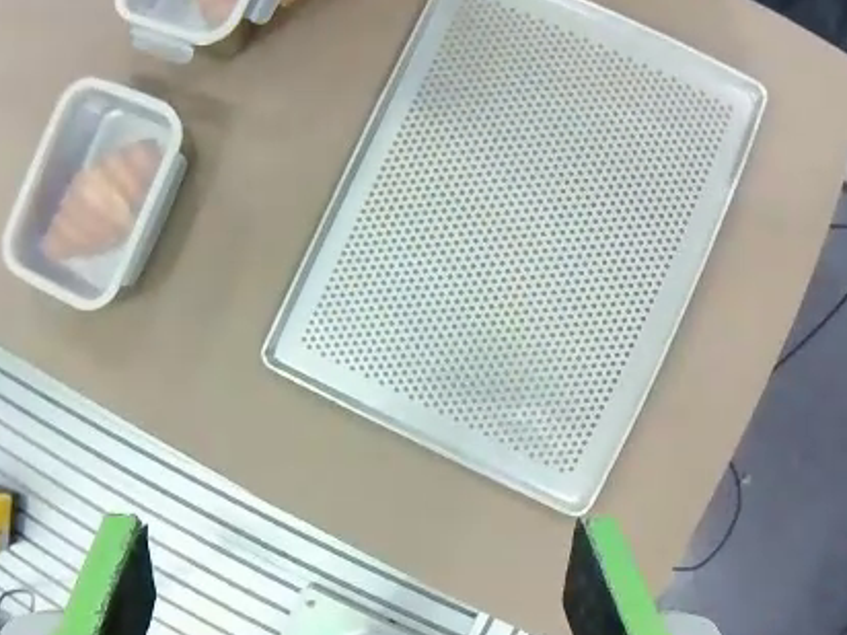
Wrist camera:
| the perforated metal tray_width | 30.8 cm. |
